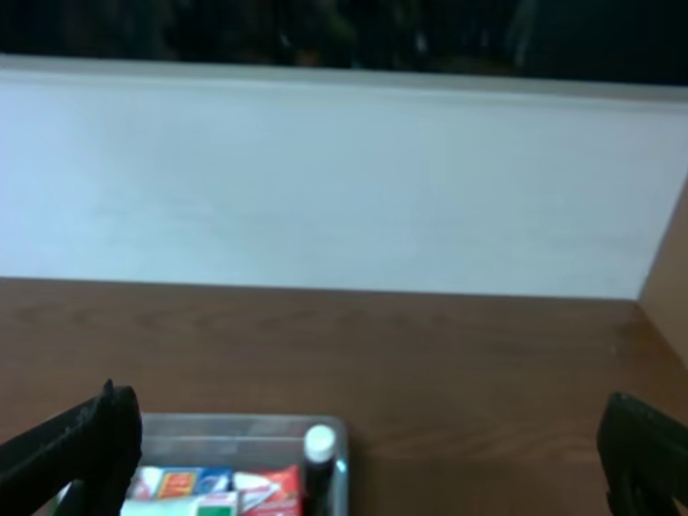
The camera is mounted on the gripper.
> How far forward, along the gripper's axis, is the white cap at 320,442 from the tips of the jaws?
0.266 meters.
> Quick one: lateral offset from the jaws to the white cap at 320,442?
Left by 0.049 meters.
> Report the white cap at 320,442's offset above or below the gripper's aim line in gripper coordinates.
Down by 0.284 meters.
